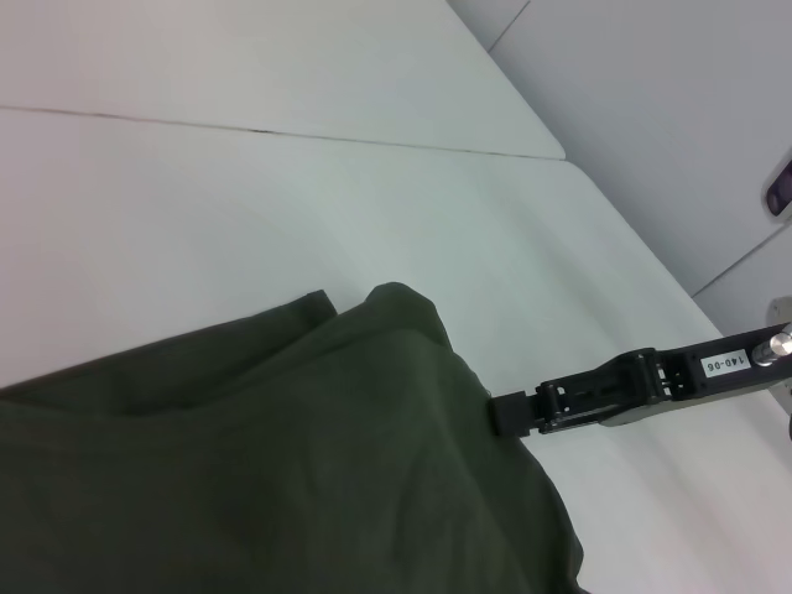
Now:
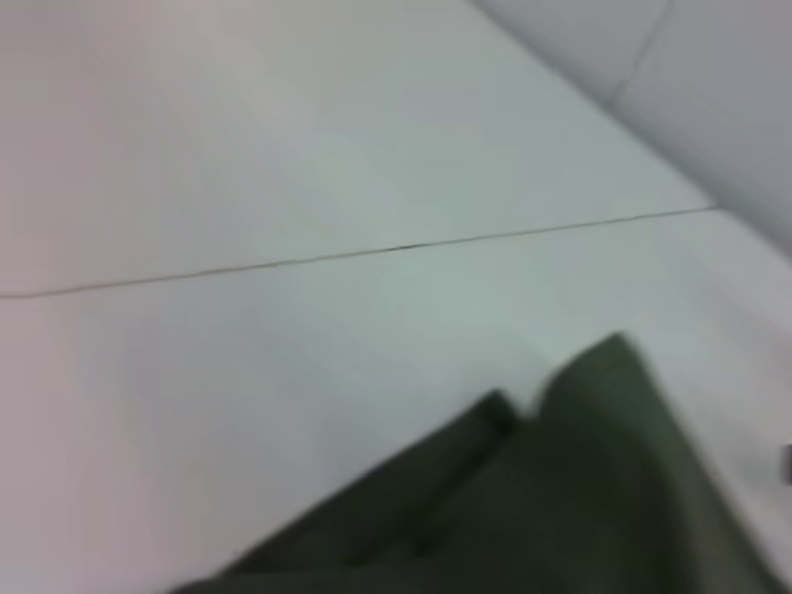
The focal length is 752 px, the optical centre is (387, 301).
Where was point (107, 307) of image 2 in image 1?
out of view
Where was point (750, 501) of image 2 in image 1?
hidden
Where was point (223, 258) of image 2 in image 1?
[37, 96]
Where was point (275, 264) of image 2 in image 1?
[96, 115]
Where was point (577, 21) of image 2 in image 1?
out of view
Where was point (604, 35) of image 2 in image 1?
out of view
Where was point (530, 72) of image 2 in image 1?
out of view
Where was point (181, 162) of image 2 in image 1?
out of view
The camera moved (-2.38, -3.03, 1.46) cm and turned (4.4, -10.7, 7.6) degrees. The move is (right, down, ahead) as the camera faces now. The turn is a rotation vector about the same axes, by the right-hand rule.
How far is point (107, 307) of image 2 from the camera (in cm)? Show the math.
In image 1: out of view, so can't triangulate
Depth by eye ~ 34.5 cm
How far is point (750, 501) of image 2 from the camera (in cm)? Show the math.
In image 1: hidden, so can't triangulate
Depth by eye ~ 42.4 cm
